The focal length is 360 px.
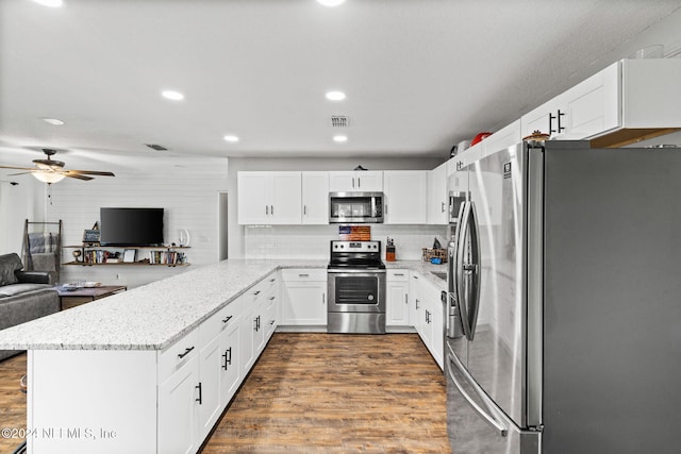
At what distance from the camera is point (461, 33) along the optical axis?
1775mm

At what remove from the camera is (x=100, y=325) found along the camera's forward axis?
6.05 feet

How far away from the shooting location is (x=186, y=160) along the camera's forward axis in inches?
224

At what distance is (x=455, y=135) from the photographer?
385 centimetres

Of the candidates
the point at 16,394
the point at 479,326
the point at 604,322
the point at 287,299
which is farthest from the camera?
the point at 287,299

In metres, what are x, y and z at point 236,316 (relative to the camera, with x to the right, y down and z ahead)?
(-0.79, 0.68, 2.75)

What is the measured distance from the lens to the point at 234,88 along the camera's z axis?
2.53 meters

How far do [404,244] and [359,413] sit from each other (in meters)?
2.85

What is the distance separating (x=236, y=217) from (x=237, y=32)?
369 cm

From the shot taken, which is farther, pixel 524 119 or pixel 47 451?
pixel 524 119

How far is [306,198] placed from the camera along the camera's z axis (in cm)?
482

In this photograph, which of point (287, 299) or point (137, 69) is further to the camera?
point (287, 299)

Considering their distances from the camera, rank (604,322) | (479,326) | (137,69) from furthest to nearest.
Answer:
(137,69), (479,326), (604,322)

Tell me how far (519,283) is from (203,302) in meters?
1.86

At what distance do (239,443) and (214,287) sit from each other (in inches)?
44.4

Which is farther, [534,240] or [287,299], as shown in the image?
[287,299]

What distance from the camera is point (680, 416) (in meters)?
1.38

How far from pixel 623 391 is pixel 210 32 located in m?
2.37

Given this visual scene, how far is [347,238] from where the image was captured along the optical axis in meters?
5.07

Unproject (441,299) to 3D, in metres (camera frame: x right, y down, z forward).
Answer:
(0.89, 0.64, 3.20)

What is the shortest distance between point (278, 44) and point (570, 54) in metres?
1.61

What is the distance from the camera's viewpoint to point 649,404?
1.38 metres

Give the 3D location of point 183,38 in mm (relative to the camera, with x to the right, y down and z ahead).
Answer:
(-796, -955, 1830)
